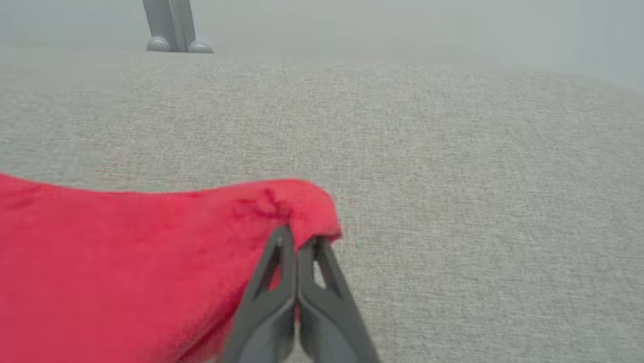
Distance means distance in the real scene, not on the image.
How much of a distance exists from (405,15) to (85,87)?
46.3cm

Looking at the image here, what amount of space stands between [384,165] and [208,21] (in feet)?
1.583

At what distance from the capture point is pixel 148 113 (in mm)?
279

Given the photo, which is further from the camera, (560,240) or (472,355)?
(560,240)

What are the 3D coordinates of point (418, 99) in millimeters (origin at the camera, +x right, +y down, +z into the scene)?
(72, -61, 324)

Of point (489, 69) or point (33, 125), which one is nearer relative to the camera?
point (33, 125)

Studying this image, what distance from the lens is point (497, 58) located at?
0.655 metres

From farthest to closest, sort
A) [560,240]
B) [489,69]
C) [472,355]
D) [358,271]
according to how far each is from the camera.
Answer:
[489,69] → [560,240] → [358,271] → [472,355]

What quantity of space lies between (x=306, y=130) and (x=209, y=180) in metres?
0.078

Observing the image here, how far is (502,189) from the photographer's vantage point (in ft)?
0.831

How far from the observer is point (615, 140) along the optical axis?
307mm

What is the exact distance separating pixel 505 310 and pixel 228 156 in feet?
0.554

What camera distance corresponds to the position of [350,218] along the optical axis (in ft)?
0.730

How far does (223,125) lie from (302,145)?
5.6 cm

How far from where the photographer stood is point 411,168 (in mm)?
259

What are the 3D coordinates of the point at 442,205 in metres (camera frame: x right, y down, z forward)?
(0.067, 0.014, 0.238)

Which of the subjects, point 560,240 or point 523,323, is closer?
point 523,323

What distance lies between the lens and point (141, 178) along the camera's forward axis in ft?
0.752

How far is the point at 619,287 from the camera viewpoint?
21.0cm

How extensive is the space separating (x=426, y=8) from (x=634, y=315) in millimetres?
508

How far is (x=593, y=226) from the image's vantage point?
239mm

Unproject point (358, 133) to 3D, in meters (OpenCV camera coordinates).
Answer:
(0.024, -0.032, 0.282)

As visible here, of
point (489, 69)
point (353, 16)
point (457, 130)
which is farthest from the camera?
point (353, 16)
